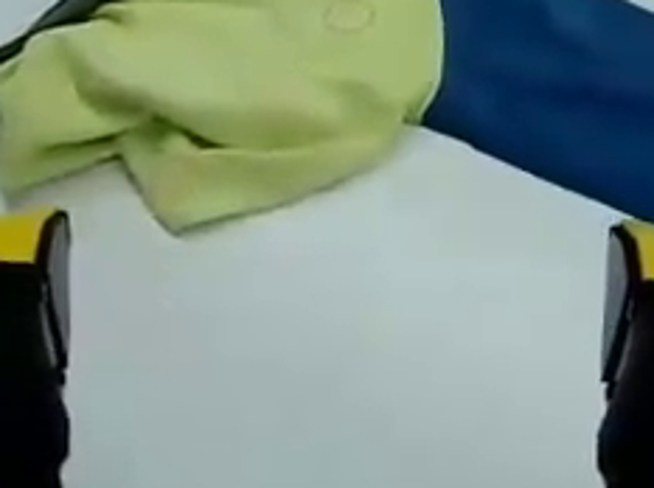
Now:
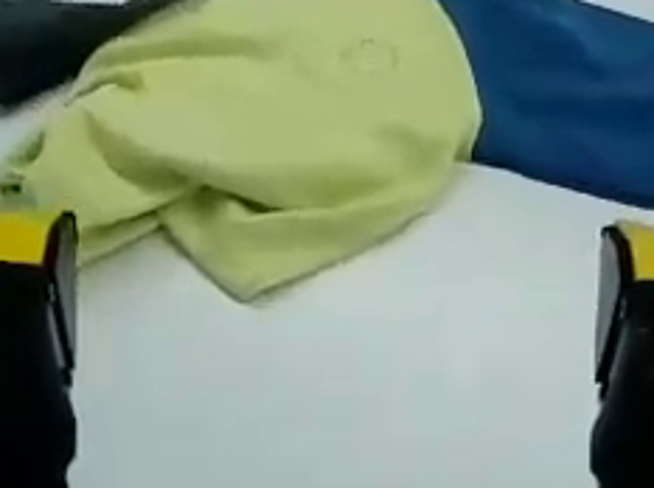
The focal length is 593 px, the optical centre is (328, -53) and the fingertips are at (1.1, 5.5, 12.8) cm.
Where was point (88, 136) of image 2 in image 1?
[60, 60]
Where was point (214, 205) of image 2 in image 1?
[165, 138]
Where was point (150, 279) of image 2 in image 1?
[100, 204]
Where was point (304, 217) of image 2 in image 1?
[244, 158]
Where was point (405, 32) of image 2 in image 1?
out of view
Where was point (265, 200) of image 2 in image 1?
[212, 137]
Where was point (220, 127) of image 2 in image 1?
[193, 67]
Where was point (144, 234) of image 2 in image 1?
[100, 160]
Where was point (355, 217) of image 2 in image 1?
[294, 164]
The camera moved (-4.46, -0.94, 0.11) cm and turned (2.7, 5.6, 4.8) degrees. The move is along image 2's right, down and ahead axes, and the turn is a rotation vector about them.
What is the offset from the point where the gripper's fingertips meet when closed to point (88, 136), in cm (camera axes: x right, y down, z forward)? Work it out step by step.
Same point in image 1: (60, 60)
Lens distortion: large, but it mostly cancels out here
Corrected for the turn = (60, 60) rotated by (-2.7, -5.6, -4.8) degrees = (-4, 122)
Shift in x = -4 - 88 = -92 px
Pixels from centre = -4 - 328 = -332 px
Depth = (focal length * move right - pixels from centre * move ahead) / shift = (593 * (-4.46) - (-332) * 0.11) / (-92) = (-2644.78 - (-36.52)) / (-92) = -2608.26 / (-92) = 28.4 cm
Right of the camera ≈ -12.6 cm
Down from the camera ≈ 9.9 cm
Offset = (right, down, depth) - fingertips = (-12.6, 9.9, 28.4) - (1.1, 5.5, 12.8) = (-13.7, 4.4, 15.6) cm
Would the fingertips close on that exact spot? no
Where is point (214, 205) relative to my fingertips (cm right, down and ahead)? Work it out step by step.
Same point in image 1: (165, 138)
Lens distortion: large, but it mostly cancels out here
Corrected for the turn = (165, 138) rotated by (-2.7, -5.6, -4.8) degrees = (116, 192)
Shift in x = 116 - 214 = -98 px
Pixels from centre = 116 - 328 = -212 px
Depth = (focal length * move right - pixels from centre * move ahead) / shift = (593 * (-4.46) - (-212) * 0.11) / (-98) = (-2644.78 - (-23.32)) / (-98) = -2621.46 / (-98) = 26.7 cm
Right of the camera ≈ -5.5 cm
Down from the camera ≈ 12.6 cm
Offset = (right, down, depth) - fingertips = (-5.5, 12.6, 26.7) - (1.1, 5.5, 12.8) = (-6.6, 7.1, 13.9) cm
Would the fingertips close on that exact spot? no
